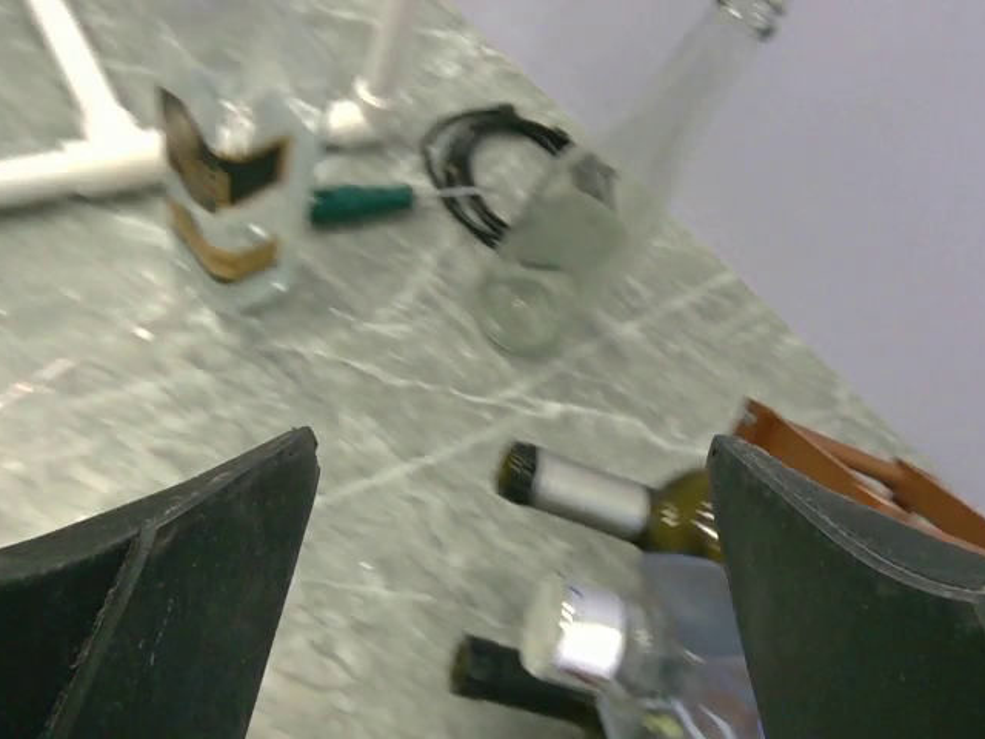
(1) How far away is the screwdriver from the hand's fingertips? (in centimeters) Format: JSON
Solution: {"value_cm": 39.8}
